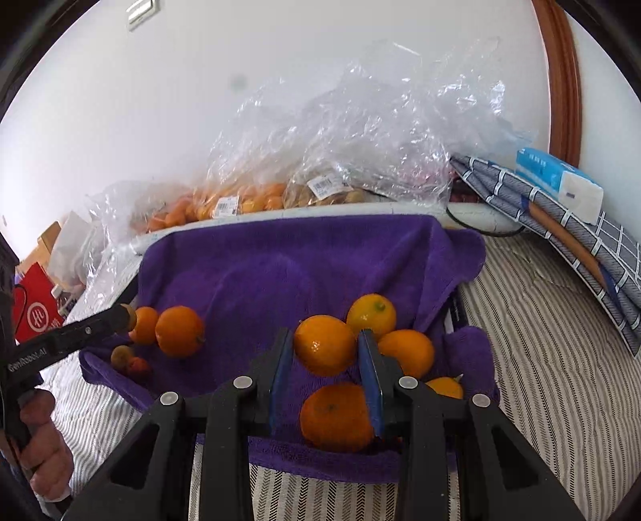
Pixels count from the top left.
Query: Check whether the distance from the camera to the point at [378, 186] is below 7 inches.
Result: no
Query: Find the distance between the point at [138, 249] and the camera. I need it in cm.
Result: 32.6 centimeters
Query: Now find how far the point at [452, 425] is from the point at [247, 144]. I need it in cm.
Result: 42.5 centimeters
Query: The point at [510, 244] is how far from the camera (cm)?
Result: 22.3 centimeters
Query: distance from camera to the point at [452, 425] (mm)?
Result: 63 millimeters
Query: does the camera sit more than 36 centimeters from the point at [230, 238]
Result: no
